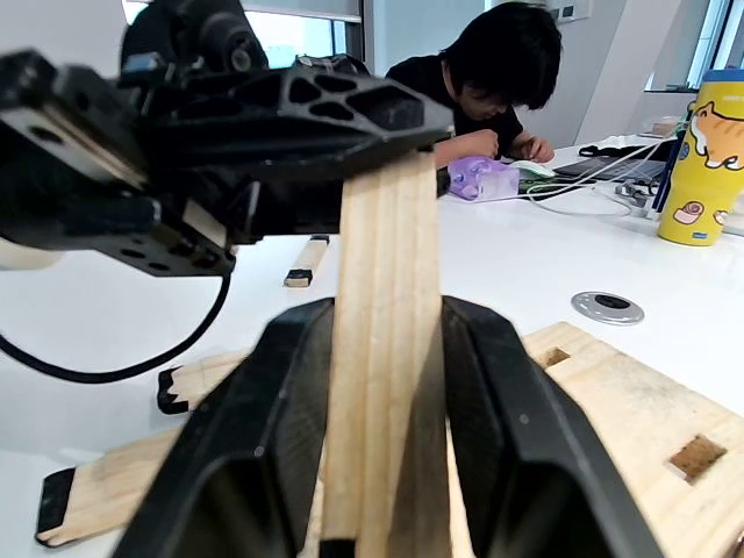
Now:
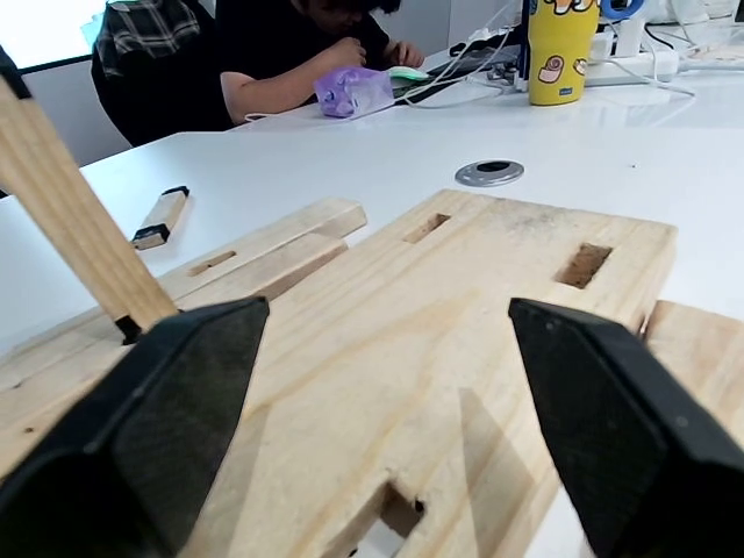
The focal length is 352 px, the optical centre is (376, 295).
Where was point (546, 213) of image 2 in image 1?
[666, 386]
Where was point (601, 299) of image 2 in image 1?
[708, 503]
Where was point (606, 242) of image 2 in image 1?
[722, 441]
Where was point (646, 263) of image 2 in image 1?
out of view
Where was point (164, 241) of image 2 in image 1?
[308, 284]
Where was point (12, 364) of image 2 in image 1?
[197, 370]
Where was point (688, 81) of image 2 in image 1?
out of view
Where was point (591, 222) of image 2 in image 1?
[710, 412]
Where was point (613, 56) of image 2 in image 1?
out of view
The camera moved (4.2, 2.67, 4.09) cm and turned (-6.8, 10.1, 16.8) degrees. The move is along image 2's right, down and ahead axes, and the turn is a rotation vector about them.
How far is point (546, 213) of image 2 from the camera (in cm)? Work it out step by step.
Same point in image 1: (666, 386)
Lens distortion: small
With the camera's turn undone = (666, 386) rotated by (6.8, -10.1, -16.8) degrees = (579, 267)
Parallax in y = 267 - 213 = 54 px
Pixels from centre = 267 - 295 = -28 px
Depth = (focal length * move down - pixels from centre * move ahead) / parallax = (352 * 2.67 - (-28) * 4.09) / 54 = (939.84 - (-114.52)) / 54 = 1054.36 / 54 = 19.5 cm
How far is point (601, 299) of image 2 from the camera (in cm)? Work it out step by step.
Same point in image 1: (708, 503)
Lens distortion: small
With the camera's turn undone = (708, 503) rotated by (6.8, -10.1, -16.8) degrees = (627, 351)
Parallax in y = 351 - 299 = 52 px
Pixels from centre = 351 - 295 = 56 px
Depth = (focal length * move down - pixels from centre * move ahead) / parallax = (352 * 2.67 - 56 * 4.09) / 52 = (939.84 - 229.04) / 52 = 710.8 / 52 = 13.7 cm
